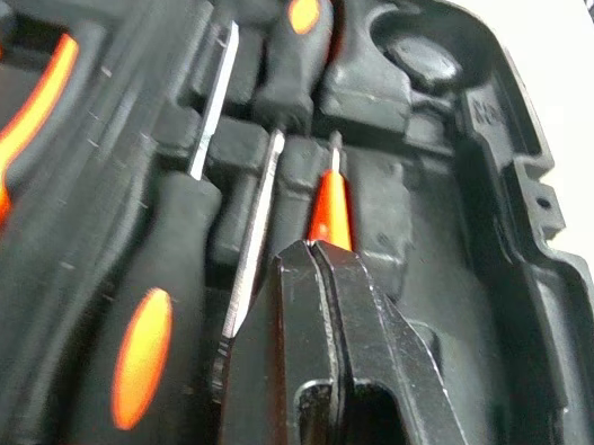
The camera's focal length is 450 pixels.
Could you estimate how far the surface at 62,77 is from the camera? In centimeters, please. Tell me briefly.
About 11.8 centimetres.
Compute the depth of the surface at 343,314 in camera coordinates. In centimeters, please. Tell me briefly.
6.4 centimetres or so.
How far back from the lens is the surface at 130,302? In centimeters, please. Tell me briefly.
The surface at 130,302 sits about 9.1 centimetres away.
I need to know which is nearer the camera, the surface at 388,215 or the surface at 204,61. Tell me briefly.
The surface at 388,215 sits closer.
